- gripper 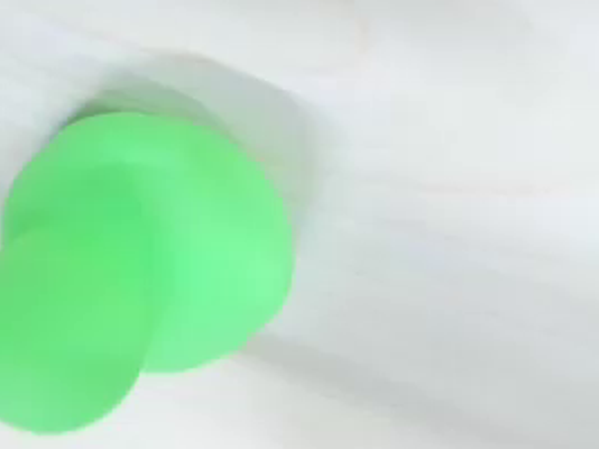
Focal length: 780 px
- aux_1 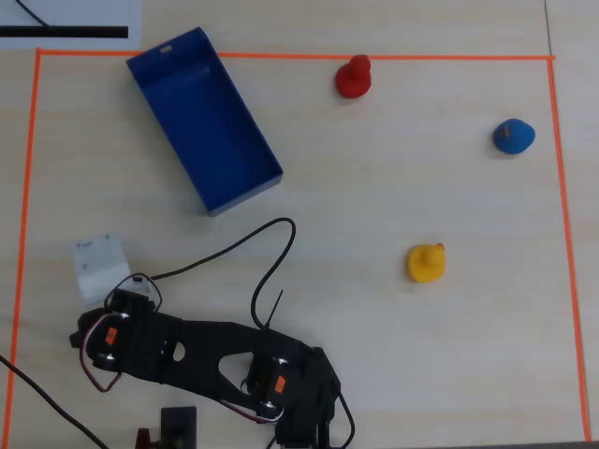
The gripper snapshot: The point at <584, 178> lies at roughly 19.2 cm from the camera.
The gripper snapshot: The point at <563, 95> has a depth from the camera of 18.8 cm.
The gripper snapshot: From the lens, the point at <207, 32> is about 18.7 cm away.
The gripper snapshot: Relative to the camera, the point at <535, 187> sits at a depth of 19.4 cm.
